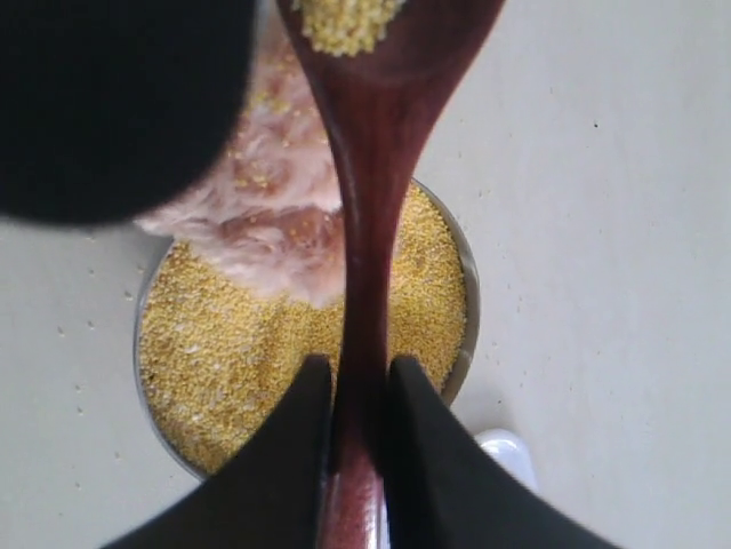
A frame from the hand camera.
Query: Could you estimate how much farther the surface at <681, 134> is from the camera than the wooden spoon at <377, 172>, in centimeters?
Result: 29.6 centimeters.
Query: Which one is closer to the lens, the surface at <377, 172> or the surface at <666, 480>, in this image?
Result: The surface at <377, 172>.
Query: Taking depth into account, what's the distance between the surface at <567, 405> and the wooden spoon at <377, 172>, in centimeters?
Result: 34.9 centimeters.
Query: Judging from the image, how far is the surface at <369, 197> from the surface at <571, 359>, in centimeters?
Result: 33.3 centimeters.
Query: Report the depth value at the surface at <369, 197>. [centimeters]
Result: 9.9 centimeters.
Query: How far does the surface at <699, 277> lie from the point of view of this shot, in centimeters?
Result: 42.8 centimeters.
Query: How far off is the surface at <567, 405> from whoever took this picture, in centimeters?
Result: 39.4 centimeters.
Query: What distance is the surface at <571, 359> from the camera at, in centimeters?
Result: 38.9 centimeters.
